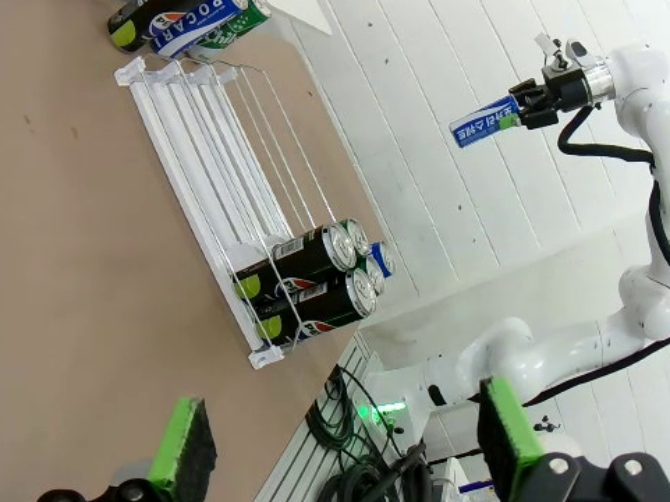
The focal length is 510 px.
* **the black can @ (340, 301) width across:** 5.2 centimetres
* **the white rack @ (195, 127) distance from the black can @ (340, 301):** 29.4 centimetres
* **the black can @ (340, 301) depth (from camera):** 53.0 centimetres
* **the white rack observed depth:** 61.2 centimetres
